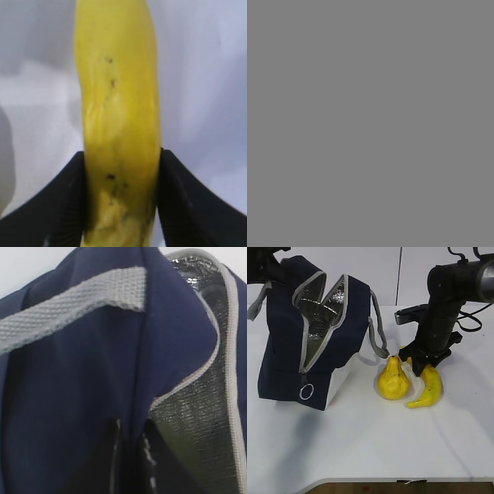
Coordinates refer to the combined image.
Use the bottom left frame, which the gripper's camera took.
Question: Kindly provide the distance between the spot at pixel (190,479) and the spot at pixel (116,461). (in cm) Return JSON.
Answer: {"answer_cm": 1.9}

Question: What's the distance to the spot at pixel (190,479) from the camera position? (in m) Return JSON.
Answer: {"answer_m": 0.083}

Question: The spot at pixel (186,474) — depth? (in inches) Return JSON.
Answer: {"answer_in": 3.4}

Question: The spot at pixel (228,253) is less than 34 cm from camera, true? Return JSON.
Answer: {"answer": false}

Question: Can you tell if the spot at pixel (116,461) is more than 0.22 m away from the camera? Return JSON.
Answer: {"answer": false}

